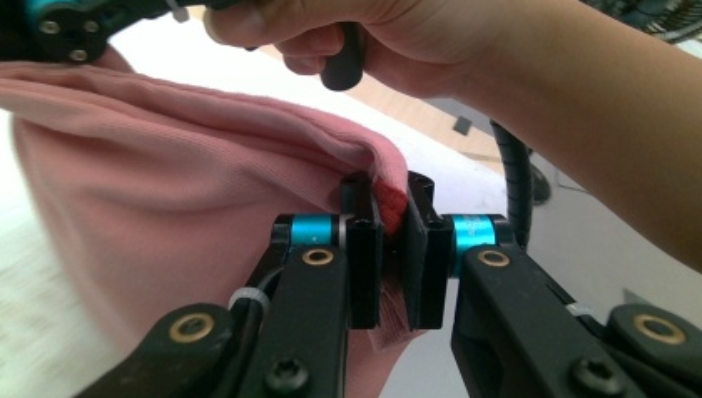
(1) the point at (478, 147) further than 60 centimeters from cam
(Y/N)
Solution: N
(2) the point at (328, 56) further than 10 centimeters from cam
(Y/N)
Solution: Y
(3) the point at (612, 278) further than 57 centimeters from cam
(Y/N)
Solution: Y
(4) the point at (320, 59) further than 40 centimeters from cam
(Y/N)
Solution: N
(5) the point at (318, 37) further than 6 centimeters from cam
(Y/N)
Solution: Y
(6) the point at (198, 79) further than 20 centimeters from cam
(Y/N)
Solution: Y
